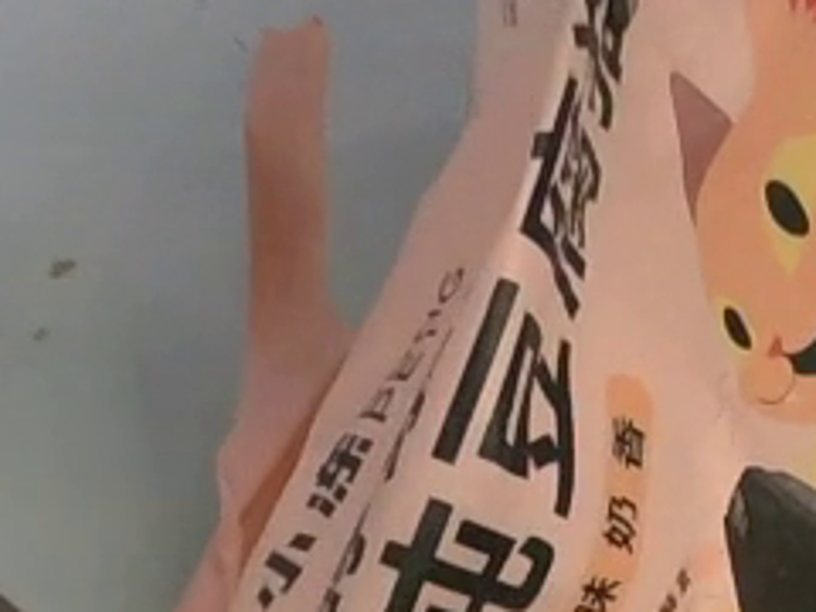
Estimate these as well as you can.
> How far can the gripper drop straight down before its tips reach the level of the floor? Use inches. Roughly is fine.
8 inches
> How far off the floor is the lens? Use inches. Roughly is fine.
14 inches
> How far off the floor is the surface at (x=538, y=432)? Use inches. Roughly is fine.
6 inches
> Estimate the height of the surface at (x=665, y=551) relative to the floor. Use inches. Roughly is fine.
5 inches
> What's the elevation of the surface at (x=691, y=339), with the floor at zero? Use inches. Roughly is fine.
5 inches
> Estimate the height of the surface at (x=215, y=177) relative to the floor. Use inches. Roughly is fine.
0 inches
